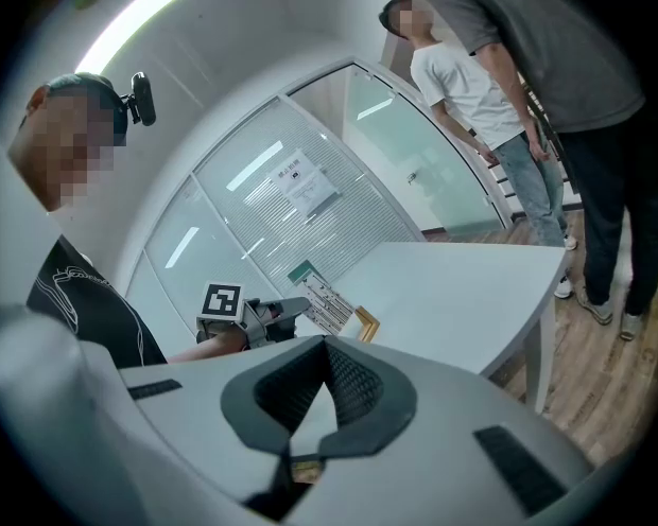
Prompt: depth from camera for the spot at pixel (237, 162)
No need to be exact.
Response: About 113 cm.

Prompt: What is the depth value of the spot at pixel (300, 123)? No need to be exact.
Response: The depth is 108 cm.

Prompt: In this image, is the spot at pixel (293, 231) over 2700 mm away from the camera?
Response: No

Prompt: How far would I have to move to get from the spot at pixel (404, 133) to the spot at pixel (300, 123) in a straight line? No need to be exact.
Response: 114 cm or so.

